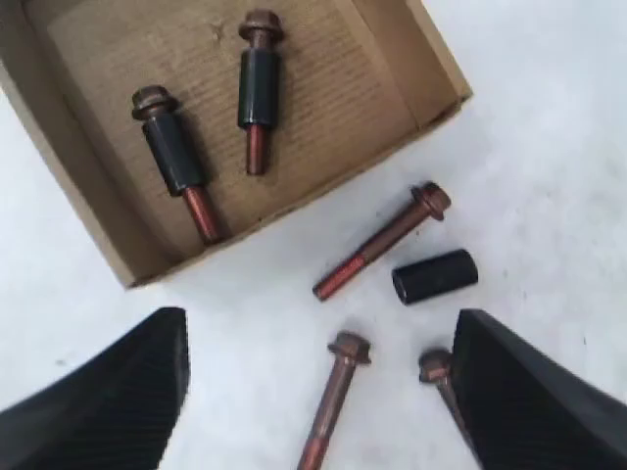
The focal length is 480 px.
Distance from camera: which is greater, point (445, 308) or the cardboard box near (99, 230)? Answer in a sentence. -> Point (445, 308) is the more distant one.
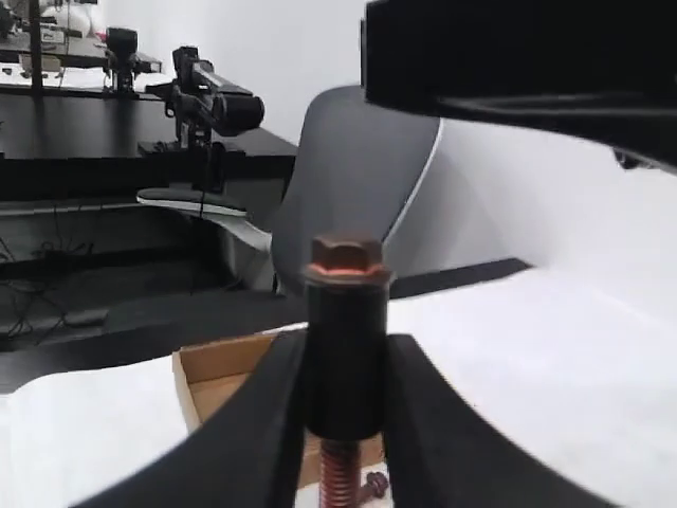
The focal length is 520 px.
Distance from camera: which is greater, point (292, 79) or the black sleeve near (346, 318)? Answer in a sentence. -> Point (292, 79) is the more distant one.
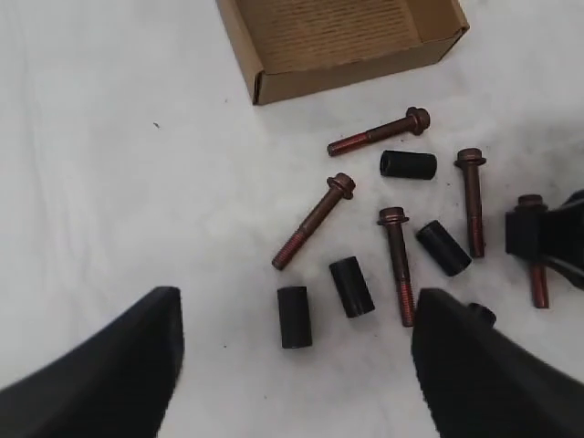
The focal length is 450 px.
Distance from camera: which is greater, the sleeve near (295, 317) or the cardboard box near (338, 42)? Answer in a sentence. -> The cardboard box is the more distant one.
